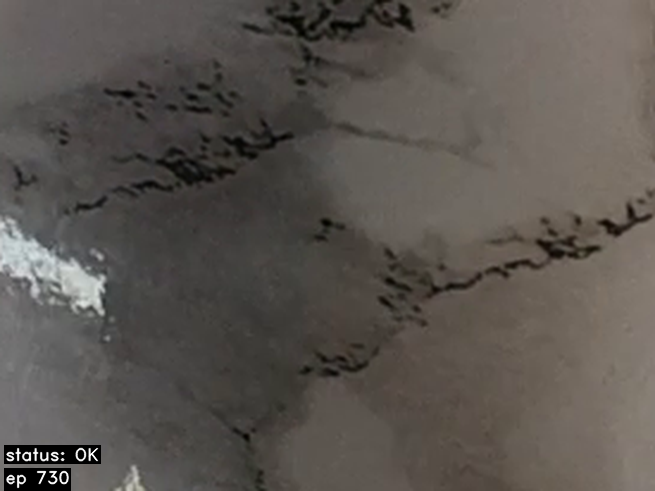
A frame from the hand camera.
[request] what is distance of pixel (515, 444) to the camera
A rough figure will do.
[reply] Roughly 9 centimeters.
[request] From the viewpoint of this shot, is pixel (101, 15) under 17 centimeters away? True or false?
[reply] True.
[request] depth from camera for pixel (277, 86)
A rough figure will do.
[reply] Roughly 8 centimeters.
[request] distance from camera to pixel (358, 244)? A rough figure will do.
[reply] Roughly 9 centimeters.
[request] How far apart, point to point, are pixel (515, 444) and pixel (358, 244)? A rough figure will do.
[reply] Roughly 3 centimeters.
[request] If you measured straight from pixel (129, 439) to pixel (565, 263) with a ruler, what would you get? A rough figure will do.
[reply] Roughly 5 centimeters.
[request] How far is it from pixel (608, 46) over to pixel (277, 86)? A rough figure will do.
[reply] Roughly 3 centimeters.
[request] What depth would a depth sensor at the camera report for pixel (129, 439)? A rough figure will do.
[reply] Roughly 9 centimeters.
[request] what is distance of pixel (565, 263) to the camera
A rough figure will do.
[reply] Roughly 9 centimeters.
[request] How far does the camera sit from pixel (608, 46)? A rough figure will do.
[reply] Roughly 8 centimeters.
